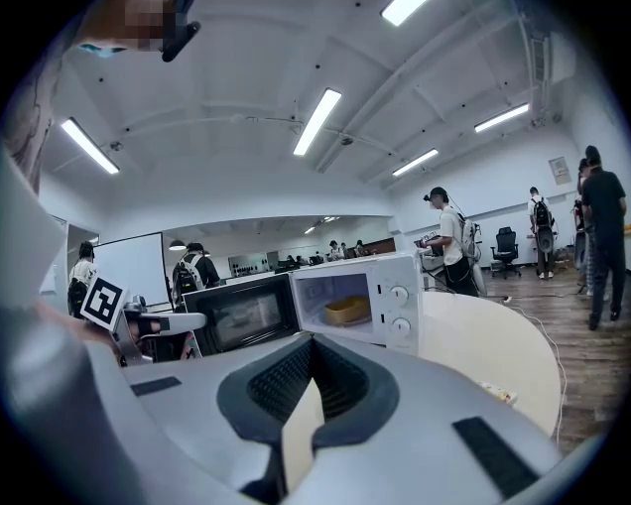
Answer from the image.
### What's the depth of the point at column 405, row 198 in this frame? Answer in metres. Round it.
4.2

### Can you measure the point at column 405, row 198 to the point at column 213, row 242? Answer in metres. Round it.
6.2

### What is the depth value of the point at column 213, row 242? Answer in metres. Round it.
4.2

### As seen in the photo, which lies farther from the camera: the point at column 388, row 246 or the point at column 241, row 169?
point at column 388, row 246

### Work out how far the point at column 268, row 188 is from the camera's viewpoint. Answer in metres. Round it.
3.1

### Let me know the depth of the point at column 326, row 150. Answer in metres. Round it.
3.1

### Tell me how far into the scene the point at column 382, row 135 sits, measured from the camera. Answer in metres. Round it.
2.7

